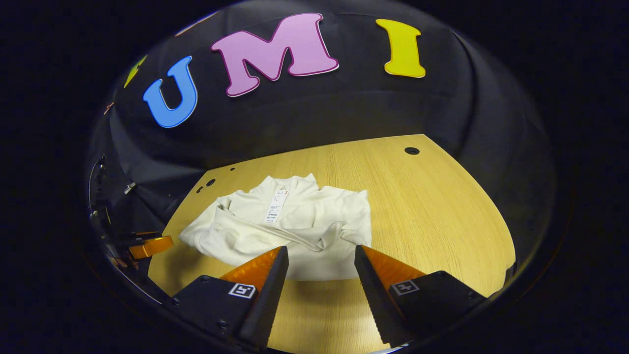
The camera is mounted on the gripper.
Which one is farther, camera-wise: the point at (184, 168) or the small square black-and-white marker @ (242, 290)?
The point at (184, 168), by depth.
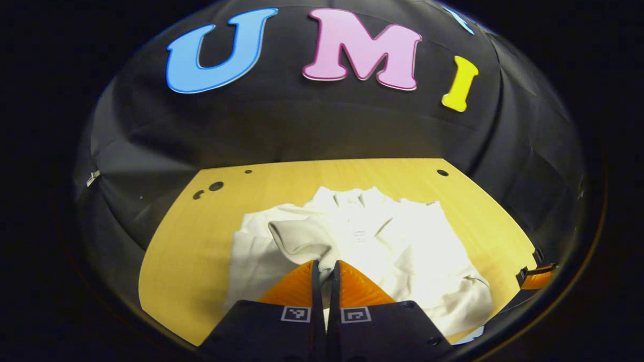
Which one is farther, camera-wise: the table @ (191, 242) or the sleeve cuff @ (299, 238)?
The table, by depth.
